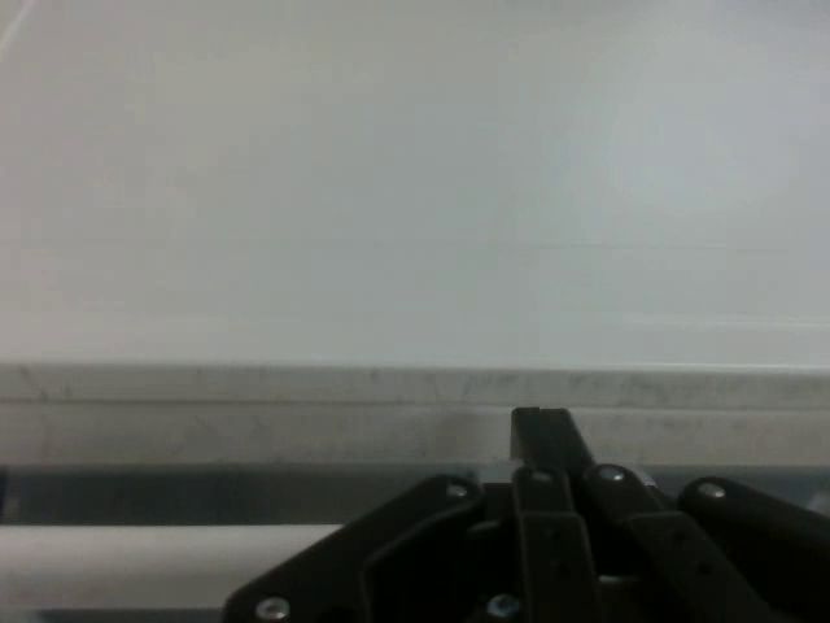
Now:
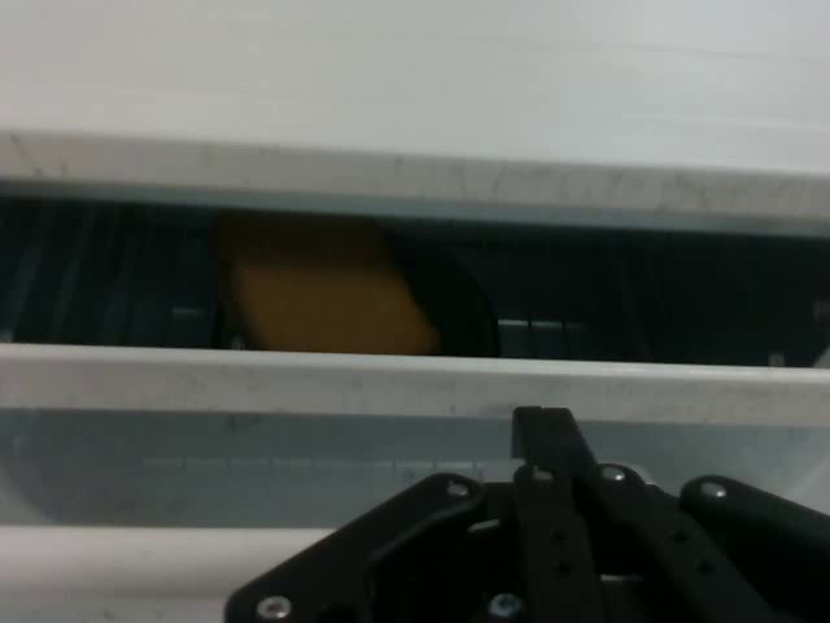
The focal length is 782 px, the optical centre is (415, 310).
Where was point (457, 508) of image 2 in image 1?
on the gripper
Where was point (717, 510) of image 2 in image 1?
on the gripper
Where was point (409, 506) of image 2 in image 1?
on the gripper
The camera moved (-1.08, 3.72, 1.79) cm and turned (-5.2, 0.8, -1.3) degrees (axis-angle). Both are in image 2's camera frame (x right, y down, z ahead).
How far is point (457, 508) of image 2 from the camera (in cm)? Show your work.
Match in image 1: it moves with the camera, so can't triangulate
Depth by eye: about 12.9 cm
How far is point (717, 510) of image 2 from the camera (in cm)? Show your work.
Match in image 1: it moves with the camera, so can't triangulate
Depth by eye: about 13.3 cm
